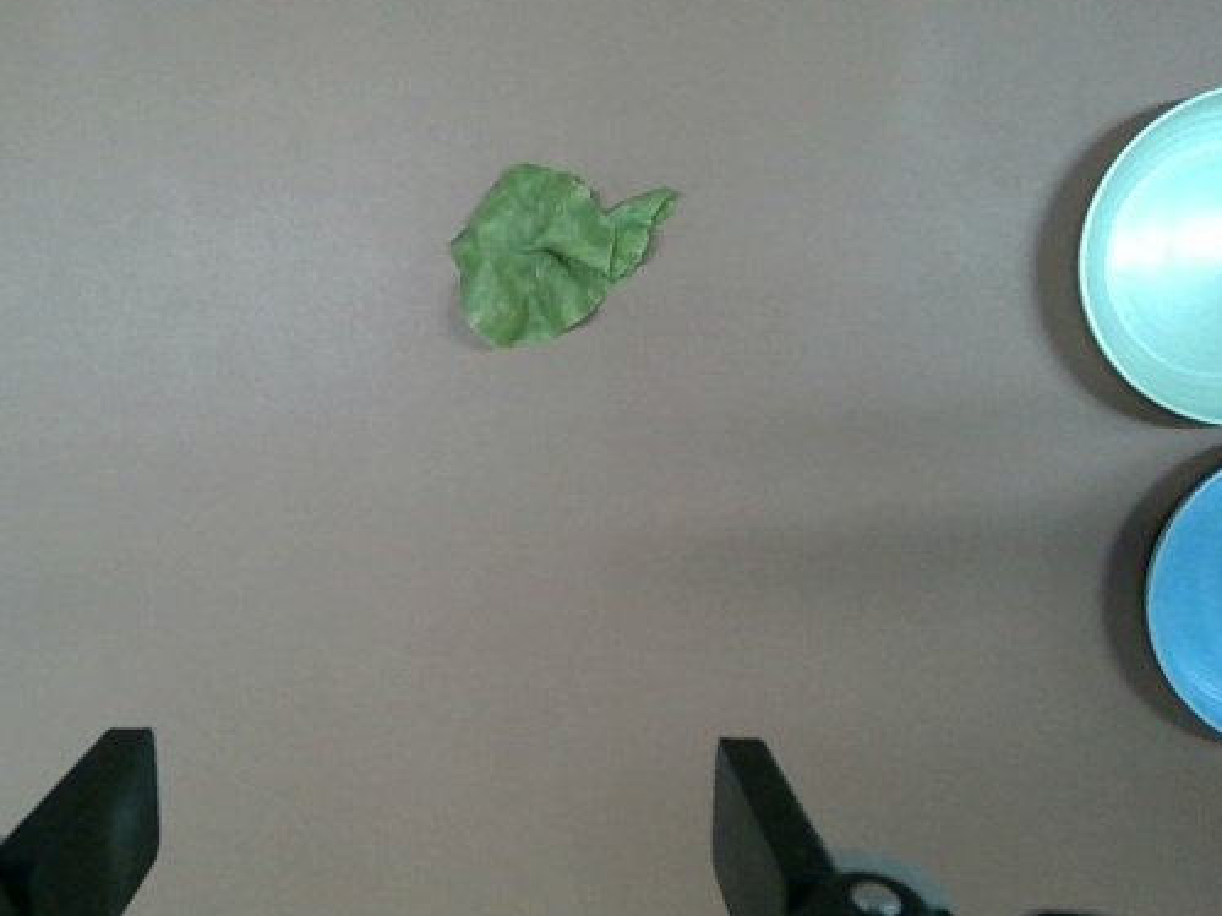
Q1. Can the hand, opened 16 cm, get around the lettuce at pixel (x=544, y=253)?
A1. Yes.

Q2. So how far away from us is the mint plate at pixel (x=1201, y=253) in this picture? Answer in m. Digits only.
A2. 0.559

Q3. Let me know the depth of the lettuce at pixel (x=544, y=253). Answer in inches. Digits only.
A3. 22.7

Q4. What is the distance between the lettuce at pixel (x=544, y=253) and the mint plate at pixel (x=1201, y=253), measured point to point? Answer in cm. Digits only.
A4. 39.0

